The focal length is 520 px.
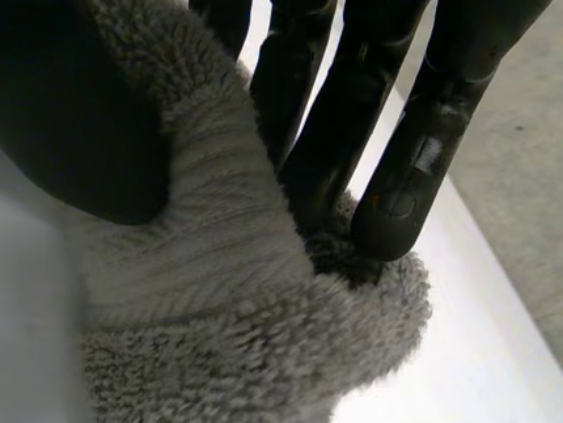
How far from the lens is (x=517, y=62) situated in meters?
0.698

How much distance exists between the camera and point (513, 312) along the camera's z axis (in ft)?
1.827

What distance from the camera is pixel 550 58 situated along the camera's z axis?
673 millimetres

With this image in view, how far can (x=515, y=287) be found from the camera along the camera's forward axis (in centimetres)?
62.3

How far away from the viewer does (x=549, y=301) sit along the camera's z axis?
59.8 centimetres

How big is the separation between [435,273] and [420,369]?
138 mm

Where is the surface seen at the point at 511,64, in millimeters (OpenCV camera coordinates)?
(291, -186, 702)

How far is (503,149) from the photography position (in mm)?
678

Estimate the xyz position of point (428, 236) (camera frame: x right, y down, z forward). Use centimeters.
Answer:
(13.0, 2.3, 47.5)

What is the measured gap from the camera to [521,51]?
698 mm

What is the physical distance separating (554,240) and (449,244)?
17.4 centimetres

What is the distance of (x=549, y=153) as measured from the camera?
643 mm

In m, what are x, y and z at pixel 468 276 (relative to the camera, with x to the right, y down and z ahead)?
(0.172, 0.061, 0.495)

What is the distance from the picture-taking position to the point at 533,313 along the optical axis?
60.2 centimetres
